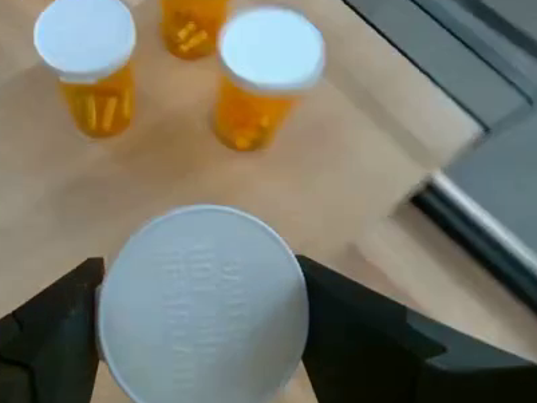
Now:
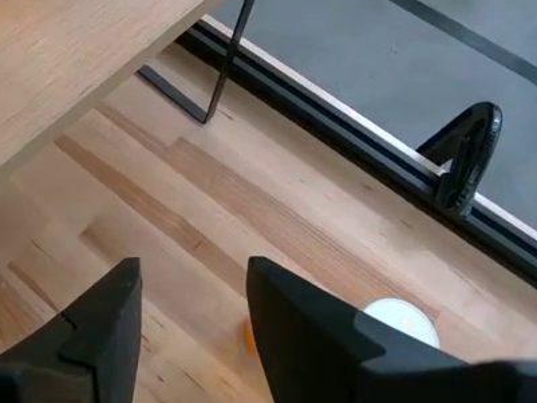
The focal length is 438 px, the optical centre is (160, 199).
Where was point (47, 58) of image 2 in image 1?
[298, 216]
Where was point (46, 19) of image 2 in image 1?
[297, 178]
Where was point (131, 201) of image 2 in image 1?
hidden
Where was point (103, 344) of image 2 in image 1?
on the gripper
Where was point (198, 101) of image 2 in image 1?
hidden
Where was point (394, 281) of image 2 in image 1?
out of view
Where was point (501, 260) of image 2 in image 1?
out of view
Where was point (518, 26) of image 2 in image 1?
out of view
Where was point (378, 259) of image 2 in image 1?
hidden
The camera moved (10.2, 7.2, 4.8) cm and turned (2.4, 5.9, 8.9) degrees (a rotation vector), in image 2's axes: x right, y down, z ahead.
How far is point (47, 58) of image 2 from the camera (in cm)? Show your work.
Match in image 1: (298, 216)
Lens distortion: small
Corrected for the turn = (298, 216) rotated by (-2.4, -5.9, -8.9) degrees = (252, 216)
Shift in x = 252 − 47 = 205 px
Pixels from centre = 252 − 160 = 92 px
Depth = (focal length × move right − pixels from centre × move ahead) ÷ shift = (438 × 10.2 − 92 × 4.8) ÷ 205 = (4467.6 − 441.6) ÷ 205 = 4026 ÷ 205 = 19.6 cm
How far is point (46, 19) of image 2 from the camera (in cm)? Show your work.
Match in image 1: (297, 178)
Lens distortion: small
Corrected for the turn = (297, 178) rotated by (-2.4, -5.9, -8.9) degrees = (245, 180)
Shift in x = 245 − 46 = 199 px
Pixels from centre = 245 − 160 = 85 px
Depth = (focal length × move right − pixels from centre × move ahead) ÷ shift = (438 × 10.2 − 85 × 4.8) ÷ 199 = (4467.6 − 408) ÷ 199 = 4059.6 ÷ 199 = 20.4 cm
